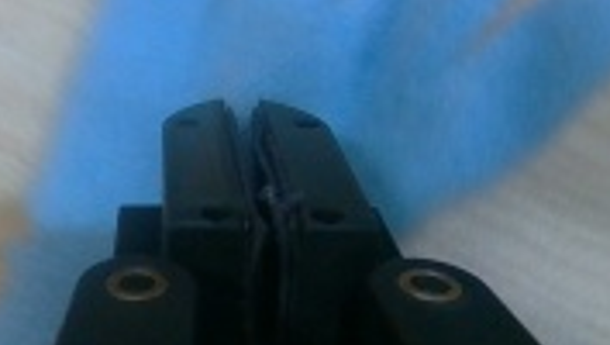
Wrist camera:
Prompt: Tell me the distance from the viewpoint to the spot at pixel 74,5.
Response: About 5 inches.

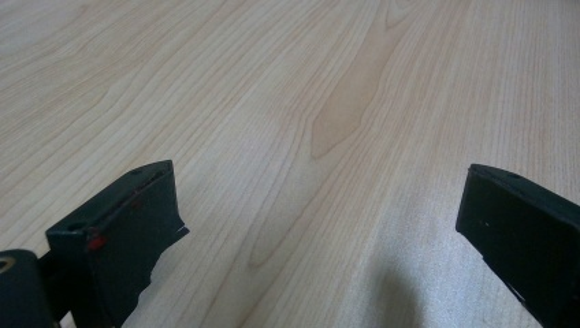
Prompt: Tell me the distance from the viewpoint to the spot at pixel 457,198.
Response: About 5 inches.

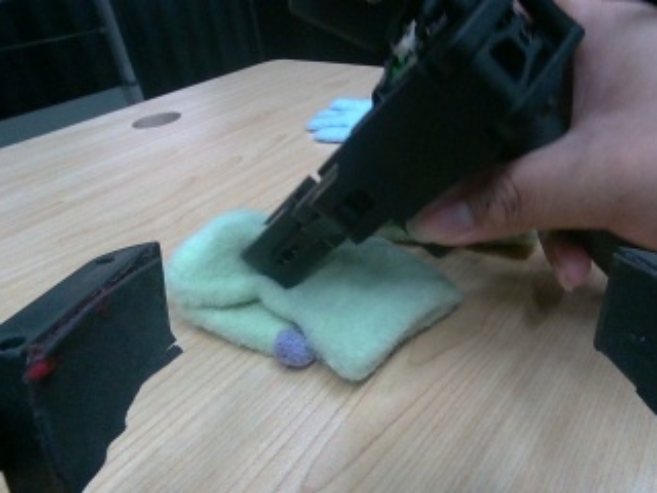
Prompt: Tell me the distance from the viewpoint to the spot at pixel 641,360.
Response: About 3 inches.

